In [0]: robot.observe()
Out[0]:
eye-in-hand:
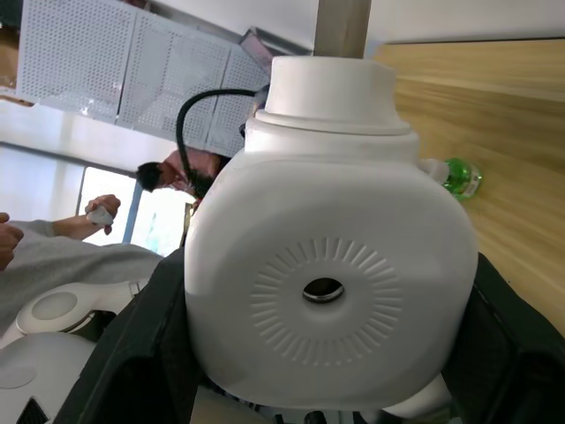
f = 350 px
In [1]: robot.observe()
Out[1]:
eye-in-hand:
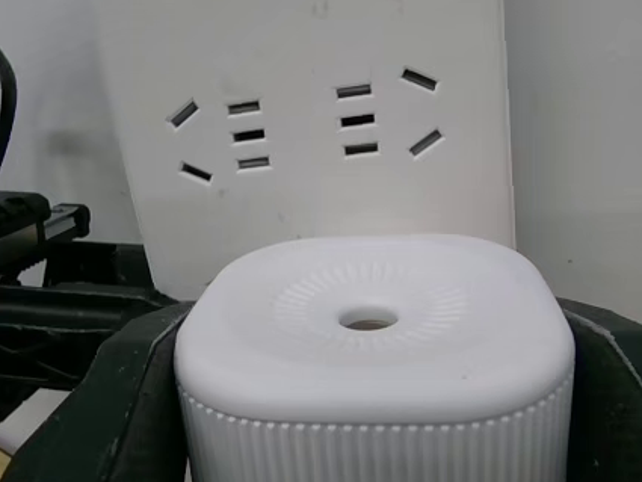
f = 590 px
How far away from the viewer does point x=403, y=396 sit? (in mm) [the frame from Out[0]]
75 millimeters
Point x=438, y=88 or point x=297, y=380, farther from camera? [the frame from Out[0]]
point x=438, y=88
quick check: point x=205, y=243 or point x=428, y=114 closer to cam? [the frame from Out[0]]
point x=205, y=243
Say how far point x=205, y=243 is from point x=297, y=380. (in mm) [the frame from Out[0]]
37 millimeters
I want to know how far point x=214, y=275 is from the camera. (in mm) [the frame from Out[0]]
63 millimeters
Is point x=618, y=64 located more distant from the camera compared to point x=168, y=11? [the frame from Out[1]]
yes
